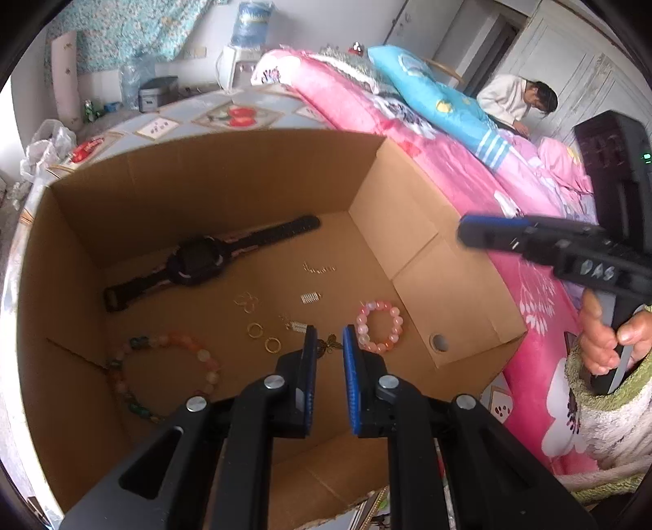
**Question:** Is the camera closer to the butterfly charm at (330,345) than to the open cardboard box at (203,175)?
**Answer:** No

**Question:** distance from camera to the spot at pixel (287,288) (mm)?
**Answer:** 223 mm

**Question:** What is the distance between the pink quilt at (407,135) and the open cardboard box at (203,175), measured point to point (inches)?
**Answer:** 16.1 in

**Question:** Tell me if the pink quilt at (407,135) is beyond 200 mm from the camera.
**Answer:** Yes

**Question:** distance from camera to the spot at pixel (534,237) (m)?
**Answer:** 0.100 m

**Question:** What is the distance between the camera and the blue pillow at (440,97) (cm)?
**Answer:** 51.1 cm

